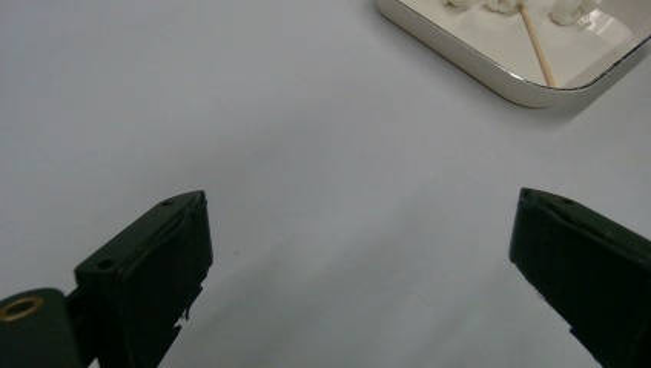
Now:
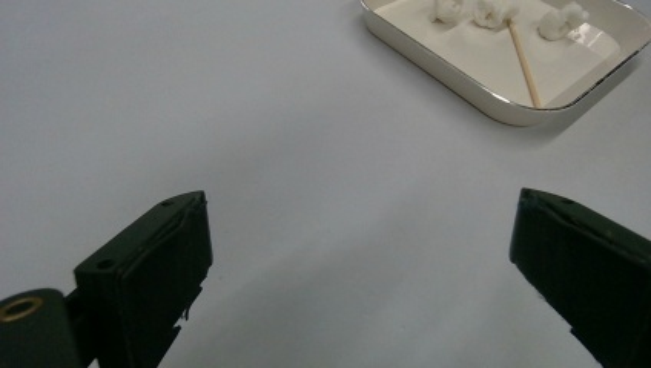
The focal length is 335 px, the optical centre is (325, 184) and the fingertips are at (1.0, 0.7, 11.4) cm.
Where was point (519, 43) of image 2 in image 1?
[531, 27]
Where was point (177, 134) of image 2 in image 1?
[182, 124]
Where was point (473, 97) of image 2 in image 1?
[488, 78]
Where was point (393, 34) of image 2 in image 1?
[407, 14]
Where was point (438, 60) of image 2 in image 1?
[452, 39]
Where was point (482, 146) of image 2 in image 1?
[498, 127]
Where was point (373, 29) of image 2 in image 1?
[386, 11]
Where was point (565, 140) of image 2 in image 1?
[582, 122]
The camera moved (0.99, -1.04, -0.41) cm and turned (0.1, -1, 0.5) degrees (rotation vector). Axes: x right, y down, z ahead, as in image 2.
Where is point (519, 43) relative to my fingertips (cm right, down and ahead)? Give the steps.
Match in image 1: (531, 27)
Lens distortion: small
With the camera's turn undone = (531, 27) rotated by (-0.1, 1, -0.5) degrees = (538, 24)
Parallax in x = 538 - 519 = 19 px
Pixels from centre = 538 - 325 = 213 px
Depth = (focal length * move right - pixels from centre * move ahead) / parallax = (335 * 0.99 - 213 * (-0.41)) / 19 = (331.65 - (-87.33)) / 19 = 418.98 / 19 = 22.1 cm
Right of the camera = (x - centre x) * depth / focal length = (519 - 325) * 22.1 / 335 = 12.8 cm
Down from the camera = (y - centre y) * depth / focal length = (43 - 184) * 22.1 / 335 = -9.3 cm
From the fingertips = (right, down, depth) - fingertips = (12.8, -9.3, 22.1) - (1.0, 0.7, 11.4) = (11.8, -10.0, 10.7) cm
Between the fingers? no
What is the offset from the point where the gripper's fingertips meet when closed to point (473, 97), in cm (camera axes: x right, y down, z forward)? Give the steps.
Match in image 1: (488, 78)
Lens distortion: small
With the camera's turn undone = (488, 78) rotated by (-0.1, 1, -0.5) degrees = (494, 76)
Parallax in x = 494 - 473 = 21 px
Pixels from centre = 494 - 325 = 169 px
Depth = (focal length * move right - pixels from centre * move ahead) / parallax = (335 * 0.99 - 169 * (-0.41)) / 21 = (331.65 - (-69.29)) / 21 = 400.94 / 21 = 19.1 cm
Right of the camera = (x - centre x) * depth / focal length = (473 - 325) * 19.1 / 335 = 8.4 cm
Down from the camera = (y - centre y) * depth / focal length = (97 - 184) * 19.1 / 335 = -5.0 cm
From the fingertips = (right, down, depth) - fingertips = (8.4, -5.0, 19.1) - (1.0, 0.7, 11.4) = (7.4, -5.7, 7.7) cm
Between the fingers? no
